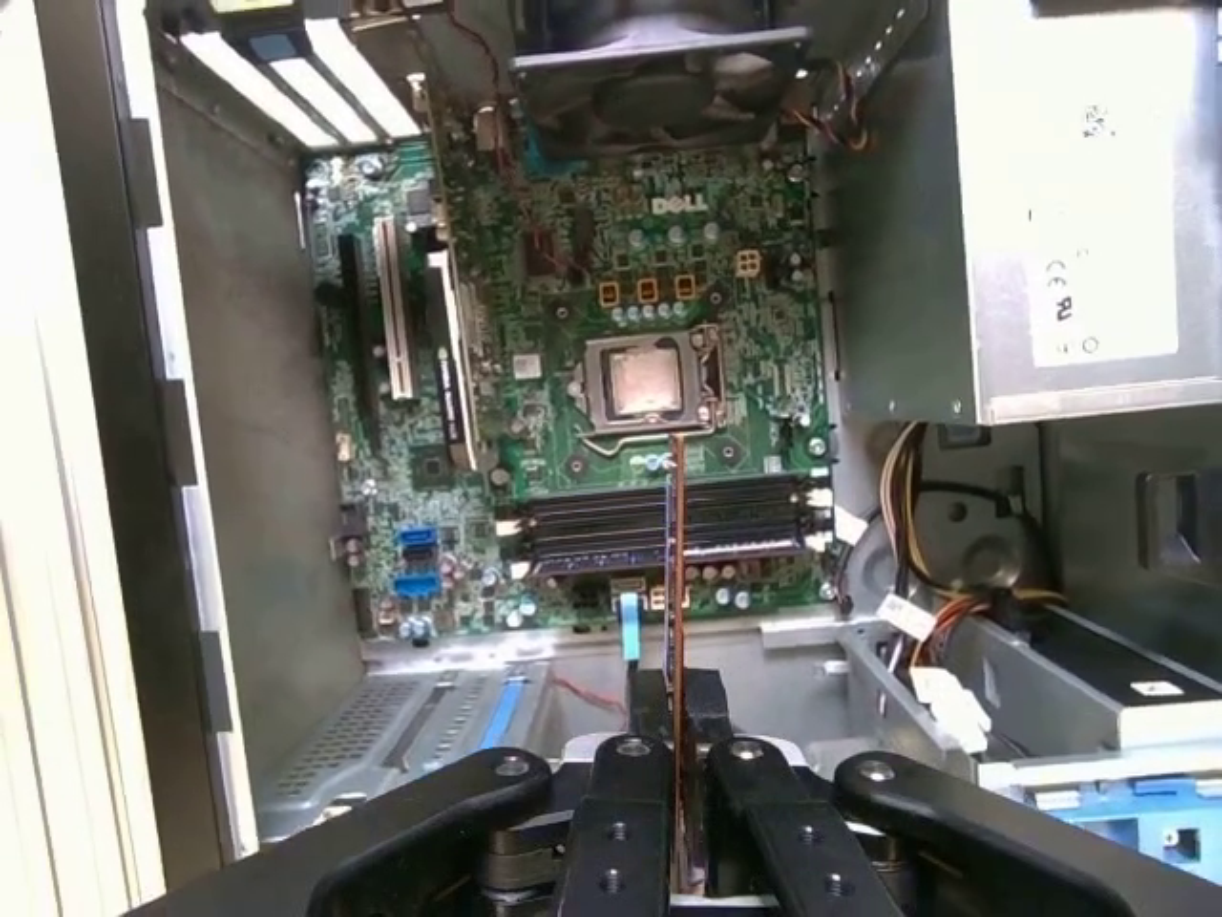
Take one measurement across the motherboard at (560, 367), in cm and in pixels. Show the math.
Actual span ≈ 24.2 cm
Edges: (329, 386), (820, 347)
Span in pixels = sqrt((820 - 329)^2 + (386 - 347)^2) = 493 px
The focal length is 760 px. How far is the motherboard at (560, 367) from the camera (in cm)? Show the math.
Depth = focal length * actual span / span in pixels = 760 * 24.2 / 493 = 37.3 cm
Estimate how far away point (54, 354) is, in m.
0.387
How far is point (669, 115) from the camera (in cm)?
28.0
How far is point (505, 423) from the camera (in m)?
0.372
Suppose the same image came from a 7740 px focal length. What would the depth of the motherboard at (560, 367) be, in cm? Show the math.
Depth = focal length * actual span / span in pixels = 7740 * 24.2 / 493 = 379.9 cm
